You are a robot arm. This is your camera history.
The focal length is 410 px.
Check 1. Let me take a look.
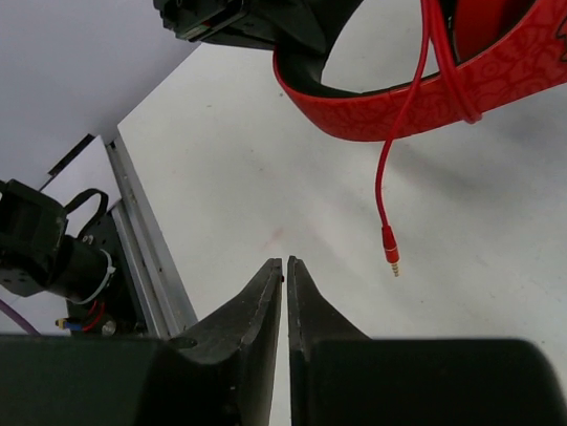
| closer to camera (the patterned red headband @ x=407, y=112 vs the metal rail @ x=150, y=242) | The patterned red headband |
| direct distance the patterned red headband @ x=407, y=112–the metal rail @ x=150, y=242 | 38.5 cm |
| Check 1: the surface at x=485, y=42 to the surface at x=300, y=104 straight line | 9.4 cm |
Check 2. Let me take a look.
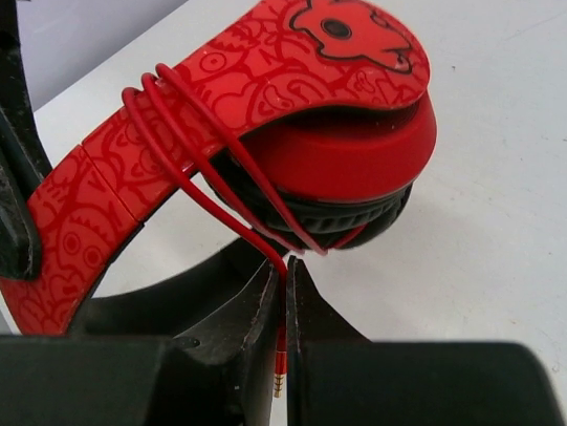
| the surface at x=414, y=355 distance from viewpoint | 3.2 cm |
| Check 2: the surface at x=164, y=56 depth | 65.2 cm |
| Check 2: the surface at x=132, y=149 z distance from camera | 10.2 cm |
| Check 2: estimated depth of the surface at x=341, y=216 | 12.3 cm |
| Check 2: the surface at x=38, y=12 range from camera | 63.5 cm |
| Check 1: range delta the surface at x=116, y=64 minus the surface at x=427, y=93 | 47.9 cm |
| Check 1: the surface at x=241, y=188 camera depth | 43.8 cm |
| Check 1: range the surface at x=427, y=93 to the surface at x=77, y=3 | 59.1 cm |
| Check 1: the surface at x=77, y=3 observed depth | 58.6 cm |
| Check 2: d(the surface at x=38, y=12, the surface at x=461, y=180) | 65.3 cm |
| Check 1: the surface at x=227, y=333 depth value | 8.0 cm |
